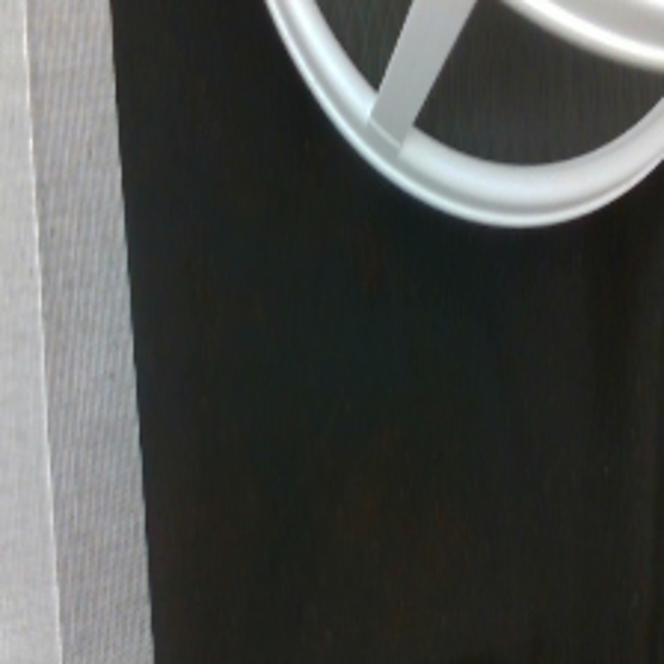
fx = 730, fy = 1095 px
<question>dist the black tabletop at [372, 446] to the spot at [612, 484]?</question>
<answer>5.2 in</answer>
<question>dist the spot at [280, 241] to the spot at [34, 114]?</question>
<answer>5.1 in</answer>
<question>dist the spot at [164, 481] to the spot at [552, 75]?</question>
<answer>9.7 in</answer>
